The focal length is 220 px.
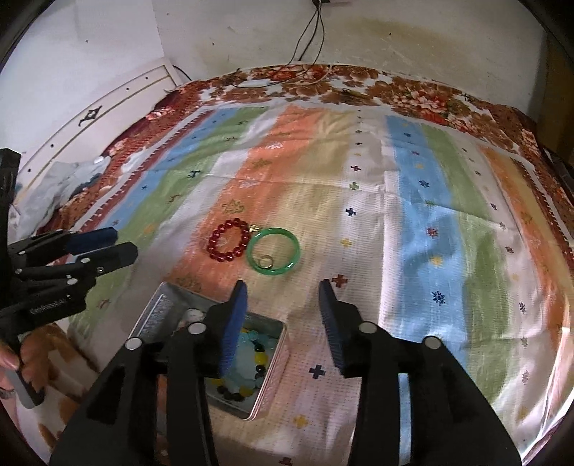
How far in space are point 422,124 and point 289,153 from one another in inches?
18.01

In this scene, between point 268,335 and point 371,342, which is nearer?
point 371,342

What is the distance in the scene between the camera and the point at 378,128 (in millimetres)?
503

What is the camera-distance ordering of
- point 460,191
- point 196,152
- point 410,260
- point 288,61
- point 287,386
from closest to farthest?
point 287,386, point 410,260, point 460,191, point 196,152, point 288,61

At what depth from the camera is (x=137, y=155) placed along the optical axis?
0.575 metres

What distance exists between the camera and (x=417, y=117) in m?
0.557

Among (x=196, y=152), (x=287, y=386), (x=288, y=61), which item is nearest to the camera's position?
(x=287, y=386)

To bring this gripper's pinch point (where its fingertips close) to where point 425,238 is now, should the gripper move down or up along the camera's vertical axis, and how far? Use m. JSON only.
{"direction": "up", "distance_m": 0.031}

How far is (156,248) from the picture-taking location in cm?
31.8

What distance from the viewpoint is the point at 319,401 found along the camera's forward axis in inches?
6.65

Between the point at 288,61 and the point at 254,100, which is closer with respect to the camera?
the point at 254,100

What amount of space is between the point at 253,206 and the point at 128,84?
3.624 ft

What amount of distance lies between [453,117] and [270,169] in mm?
738

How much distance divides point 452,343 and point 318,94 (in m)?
0.835

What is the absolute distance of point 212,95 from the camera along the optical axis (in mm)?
826

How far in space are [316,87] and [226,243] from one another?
0.747 meters

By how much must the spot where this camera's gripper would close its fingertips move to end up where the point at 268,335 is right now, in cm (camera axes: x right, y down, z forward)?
(-2.0, 6.9, 8.6)

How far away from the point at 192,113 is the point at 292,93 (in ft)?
1.317

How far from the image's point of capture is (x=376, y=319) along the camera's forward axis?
8.59 inches

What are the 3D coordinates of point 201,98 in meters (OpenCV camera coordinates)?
(-0.394, -0.633, 0.824)

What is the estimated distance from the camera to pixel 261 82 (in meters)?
0.816

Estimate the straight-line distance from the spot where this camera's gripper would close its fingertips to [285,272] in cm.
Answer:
14.9

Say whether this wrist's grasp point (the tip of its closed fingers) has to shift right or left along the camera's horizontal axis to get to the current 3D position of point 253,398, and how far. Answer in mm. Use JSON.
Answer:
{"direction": "left", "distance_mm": 34}

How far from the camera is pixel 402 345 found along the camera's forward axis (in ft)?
0.228

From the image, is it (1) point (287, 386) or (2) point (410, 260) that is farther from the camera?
(2) point (410, 260)

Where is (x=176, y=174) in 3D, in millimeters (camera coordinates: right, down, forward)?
(-257, -143, 457)

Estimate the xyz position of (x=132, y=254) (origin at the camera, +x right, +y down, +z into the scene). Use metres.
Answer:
(-0.121, 0.015, 0.143)
